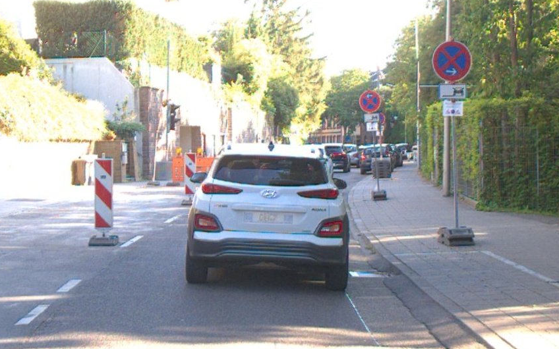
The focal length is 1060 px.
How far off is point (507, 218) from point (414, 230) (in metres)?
3.36

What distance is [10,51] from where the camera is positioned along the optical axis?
146 ft

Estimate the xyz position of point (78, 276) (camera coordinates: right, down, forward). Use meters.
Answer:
(-2.32, 1.13, 12.23)

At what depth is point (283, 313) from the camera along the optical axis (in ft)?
33.3

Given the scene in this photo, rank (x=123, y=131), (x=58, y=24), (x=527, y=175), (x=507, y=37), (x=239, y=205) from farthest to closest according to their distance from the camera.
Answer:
1. (x=58, y=24)
2. (x=123, y=131)
3. (x=507, y=37)
4. (x=527, y=175)
5. (x=239, y=205)

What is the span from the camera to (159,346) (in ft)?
26.9

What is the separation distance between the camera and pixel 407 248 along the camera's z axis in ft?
51.9

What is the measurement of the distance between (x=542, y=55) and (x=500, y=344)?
89.6ft

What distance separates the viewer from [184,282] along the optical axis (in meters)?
11.9

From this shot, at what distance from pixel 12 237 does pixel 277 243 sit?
7732mm

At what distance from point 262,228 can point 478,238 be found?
6.78 m

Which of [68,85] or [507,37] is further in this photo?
[68,85]

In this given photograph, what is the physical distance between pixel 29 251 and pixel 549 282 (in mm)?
7431

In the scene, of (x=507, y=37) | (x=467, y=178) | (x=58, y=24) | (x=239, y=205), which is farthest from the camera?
(x=58, y=24)

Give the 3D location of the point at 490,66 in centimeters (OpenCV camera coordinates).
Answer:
(592, -291, 3038)

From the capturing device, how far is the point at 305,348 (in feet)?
27.6

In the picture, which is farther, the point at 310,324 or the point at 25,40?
the point at 25,40

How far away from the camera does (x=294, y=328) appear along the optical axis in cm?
927

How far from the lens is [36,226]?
64.4 ft

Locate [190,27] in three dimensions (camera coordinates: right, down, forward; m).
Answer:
(-5.59, -8.79, 66.60)

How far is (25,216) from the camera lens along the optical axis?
73.7 feet

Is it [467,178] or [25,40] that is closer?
[467,178]

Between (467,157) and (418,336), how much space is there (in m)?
20.0
